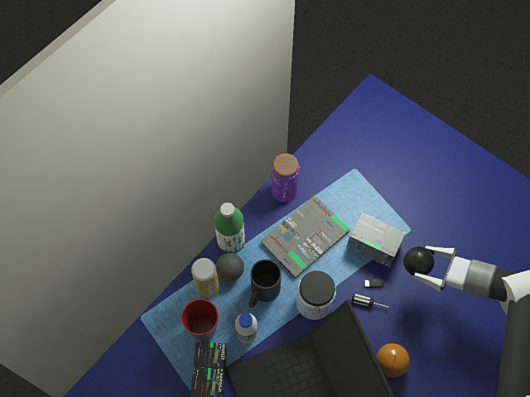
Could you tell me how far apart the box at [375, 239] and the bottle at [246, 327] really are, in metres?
The distance is about 0.37 metres.
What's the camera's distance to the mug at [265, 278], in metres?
1.69 metres.
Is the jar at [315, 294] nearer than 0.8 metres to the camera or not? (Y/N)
N
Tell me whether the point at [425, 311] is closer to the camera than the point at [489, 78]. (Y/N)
Y
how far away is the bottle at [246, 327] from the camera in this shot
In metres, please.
About 1.55 metres from the camera.
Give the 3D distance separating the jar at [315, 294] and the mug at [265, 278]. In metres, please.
My estimate is 0.17 metres.
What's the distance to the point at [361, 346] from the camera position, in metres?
The depth is 1.47 metres.
